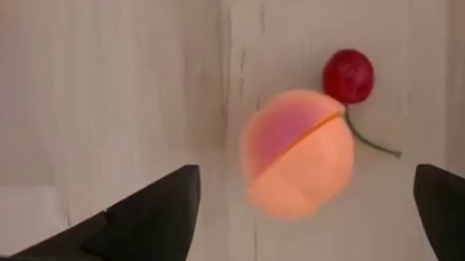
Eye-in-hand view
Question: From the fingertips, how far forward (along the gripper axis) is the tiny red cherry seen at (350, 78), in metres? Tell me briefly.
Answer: It's 0.066 metres.

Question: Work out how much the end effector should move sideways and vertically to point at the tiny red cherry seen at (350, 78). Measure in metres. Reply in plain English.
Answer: 0.022 metres to the right and 0.014 metres up in the gripper frame.

